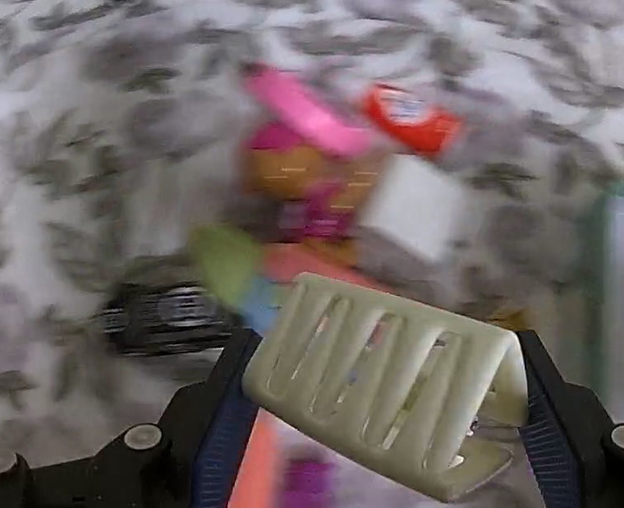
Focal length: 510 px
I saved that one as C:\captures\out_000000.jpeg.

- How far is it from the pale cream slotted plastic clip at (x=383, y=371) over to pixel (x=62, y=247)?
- 0.227 metres
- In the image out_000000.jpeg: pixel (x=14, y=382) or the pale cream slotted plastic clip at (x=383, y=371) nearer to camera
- the pale cream slotted plastic clip at (x=383, y=371)
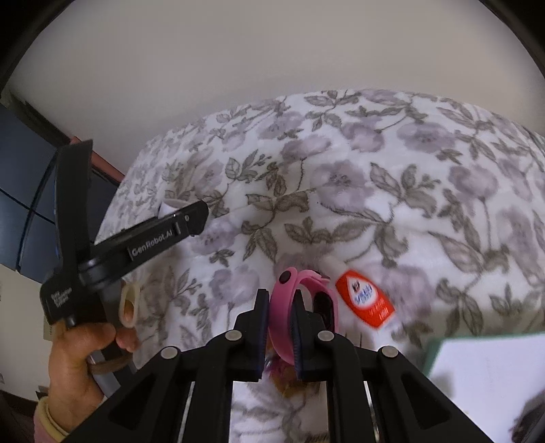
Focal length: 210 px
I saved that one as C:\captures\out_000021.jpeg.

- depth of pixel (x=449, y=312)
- 0.122 metres
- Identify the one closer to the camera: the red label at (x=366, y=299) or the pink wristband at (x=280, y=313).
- the pink wristband
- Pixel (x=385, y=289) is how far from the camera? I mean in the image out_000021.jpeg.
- 0.155 metres
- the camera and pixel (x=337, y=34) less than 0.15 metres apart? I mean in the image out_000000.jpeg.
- no
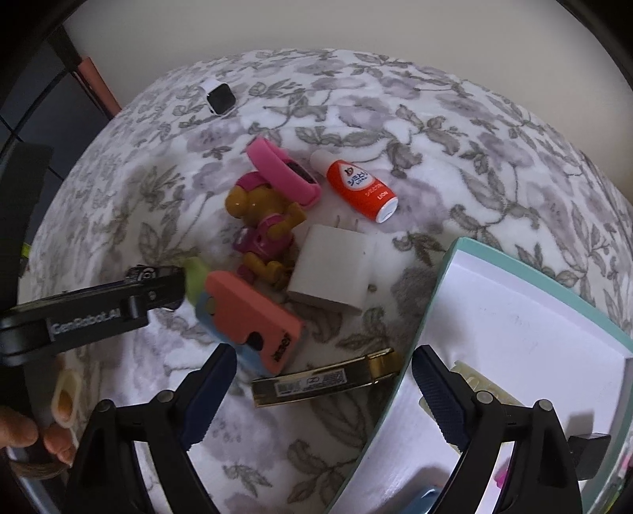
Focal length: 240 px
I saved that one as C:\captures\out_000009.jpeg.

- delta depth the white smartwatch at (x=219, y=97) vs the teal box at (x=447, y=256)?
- 0.082 metres
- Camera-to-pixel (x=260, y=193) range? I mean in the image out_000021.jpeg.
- 0.252 metres
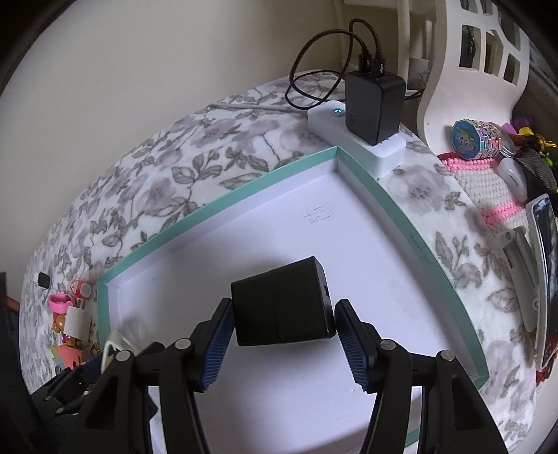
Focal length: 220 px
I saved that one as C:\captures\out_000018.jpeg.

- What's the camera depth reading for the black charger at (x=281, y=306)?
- 0.104 metres
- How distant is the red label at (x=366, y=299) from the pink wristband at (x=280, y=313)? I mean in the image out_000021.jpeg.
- 0.079 metres
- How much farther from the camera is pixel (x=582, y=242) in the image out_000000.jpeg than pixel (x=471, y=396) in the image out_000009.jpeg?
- 0.171 metres
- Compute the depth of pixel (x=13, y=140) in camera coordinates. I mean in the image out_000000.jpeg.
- 0.282 metres
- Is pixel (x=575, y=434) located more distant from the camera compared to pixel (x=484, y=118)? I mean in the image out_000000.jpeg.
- no
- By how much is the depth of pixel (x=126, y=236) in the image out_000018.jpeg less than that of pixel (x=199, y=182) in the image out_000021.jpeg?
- 0.089 metres
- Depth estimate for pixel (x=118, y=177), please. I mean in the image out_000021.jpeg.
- 1.177 metres
